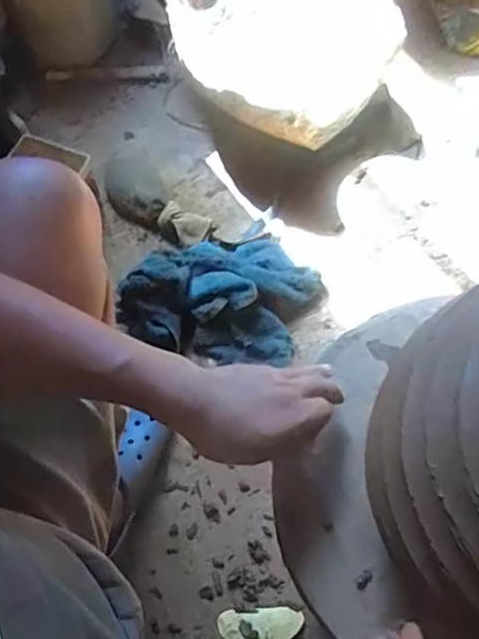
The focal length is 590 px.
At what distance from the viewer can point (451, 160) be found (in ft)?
3.44

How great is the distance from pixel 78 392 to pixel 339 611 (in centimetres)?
29.7

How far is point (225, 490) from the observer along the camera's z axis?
801 millimetres

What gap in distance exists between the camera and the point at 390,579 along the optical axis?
1.697ft

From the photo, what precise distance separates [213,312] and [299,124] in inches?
11.85

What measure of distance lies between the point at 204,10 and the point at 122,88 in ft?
0.61

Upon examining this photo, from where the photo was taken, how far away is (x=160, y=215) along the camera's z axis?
947mm

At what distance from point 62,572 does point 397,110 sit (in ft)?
3.04

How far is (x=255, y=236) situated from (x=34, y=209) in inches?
20.22

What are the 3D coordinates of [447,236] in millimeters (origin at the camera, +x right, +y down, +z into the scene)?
(330, -124, 997)

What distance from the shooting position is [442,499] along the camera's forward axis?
1.129 feet

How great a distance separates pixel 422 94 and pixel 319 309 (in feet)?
1.38

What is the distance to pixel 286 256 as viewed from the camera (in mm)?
945

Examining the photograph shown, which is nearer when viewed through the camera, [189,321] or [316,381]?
[316,381]

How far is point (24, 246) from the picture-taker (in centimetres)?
48.6

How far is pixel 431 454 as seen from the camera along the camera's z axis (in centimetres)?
35.6

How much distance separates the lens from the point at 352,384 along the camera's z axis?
1.999 feet

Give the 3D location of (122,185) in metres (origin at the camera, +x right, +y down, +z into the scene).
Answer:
(-0.188, -0.203, 0.954)

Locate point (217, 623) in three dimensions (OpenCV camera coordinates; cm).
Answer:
(-3.0, 40.3, 73.0)
